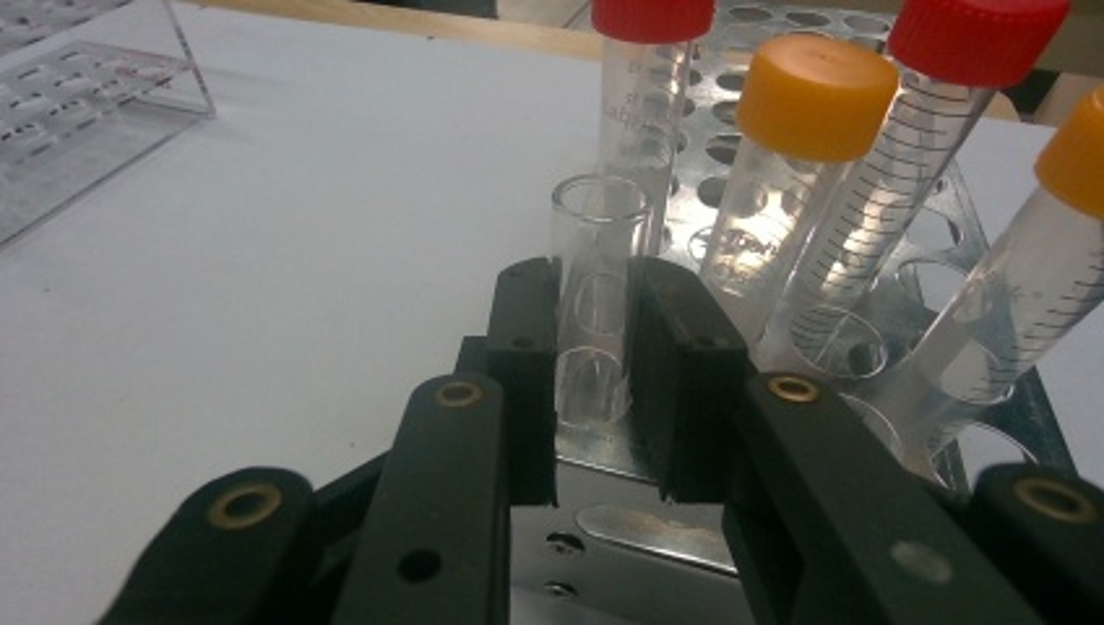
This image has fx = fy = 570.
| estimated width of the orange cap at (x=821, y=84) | 2.0 centimetres |
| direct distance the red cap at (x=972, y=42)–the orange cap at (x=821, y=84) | 2.6 centimetres |
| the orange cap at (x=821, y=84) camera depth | 7.7 centimetres |
